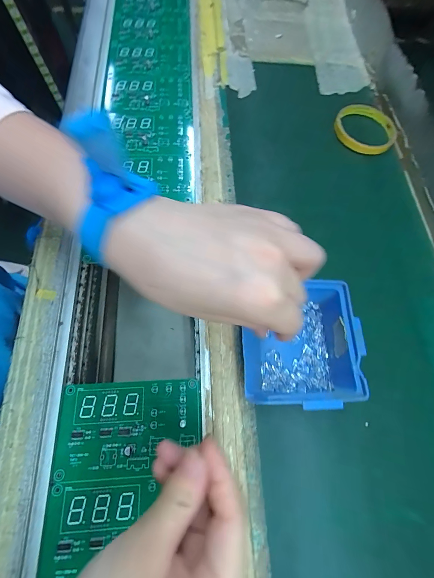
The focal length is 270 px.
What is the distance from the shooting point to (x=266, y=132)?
1.282 feet

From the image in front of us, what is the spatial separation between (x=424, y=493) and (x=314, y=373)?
0.414 ft

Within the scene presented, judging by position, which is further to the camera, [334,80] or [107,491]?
[334,80]

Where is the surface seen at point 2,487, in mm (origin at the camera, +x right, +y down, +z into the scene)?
(-170, 158, 213)

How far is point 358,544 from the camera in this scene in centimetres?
21.5

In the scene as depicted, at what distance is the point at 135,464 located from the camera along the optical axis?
0.232 metres

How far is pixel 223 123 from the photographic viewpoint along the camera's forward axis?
0.370 metres

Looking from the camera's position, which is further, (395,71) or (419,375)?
(395,71)

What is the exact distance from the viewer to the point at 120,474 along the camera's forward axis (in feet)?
0.751

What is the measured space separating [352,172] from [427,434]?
33.0 cm

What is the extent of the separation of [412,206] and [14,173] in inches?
16.54

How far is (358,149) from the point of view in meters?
0.370

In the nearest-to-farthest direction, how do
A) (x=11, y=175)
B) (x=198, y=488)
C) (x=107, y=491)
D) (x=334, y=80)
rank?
1. (x=198, y=488)
2. (x=11, y=175)
3. (x=107, y=491)
4. (x=334, y=80)

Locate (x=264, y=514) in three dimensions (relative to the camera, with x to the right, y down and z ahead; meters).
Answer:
(0.037, 0.179, 0.213)

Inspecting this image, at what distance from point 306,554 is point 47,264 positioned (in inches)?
13.62

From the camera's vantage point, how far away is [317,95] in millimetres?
409

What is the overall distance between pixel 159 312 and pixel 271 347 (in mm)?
189

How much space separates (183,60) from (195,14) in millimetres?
160

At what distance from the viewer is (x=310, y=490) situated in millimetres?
225

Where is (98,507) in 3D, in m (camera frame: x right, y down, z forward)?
(-0.097, 0.180, 0.220)

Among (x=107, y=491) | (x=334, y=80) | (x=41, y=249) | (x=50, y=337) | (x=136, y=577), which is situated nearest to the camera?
(x=136, y=577)

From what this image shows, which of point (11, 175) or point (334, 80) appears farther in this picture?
point (334, 80)

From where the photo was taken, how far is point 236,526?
132mm
